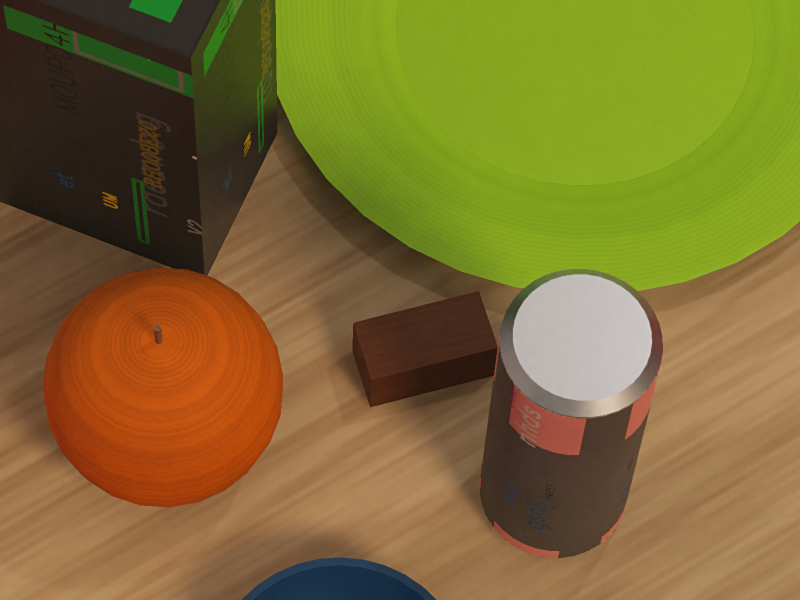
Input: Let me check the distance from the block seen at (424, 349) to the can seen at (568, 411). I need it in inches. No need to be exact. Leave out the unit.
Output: 5
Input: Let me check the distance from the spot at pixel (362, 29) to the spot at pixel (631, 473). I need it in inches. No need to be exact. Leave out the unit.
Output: 9
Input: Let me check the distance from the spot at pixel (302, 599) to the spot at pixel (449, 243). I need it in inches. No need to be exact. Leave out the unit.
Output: 6
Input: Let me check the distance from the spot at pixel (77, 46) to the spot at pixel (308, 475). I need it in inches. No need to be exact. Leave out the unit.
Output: 7
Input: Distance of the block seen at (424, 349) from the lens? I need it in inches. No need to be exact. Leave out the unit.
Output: 44
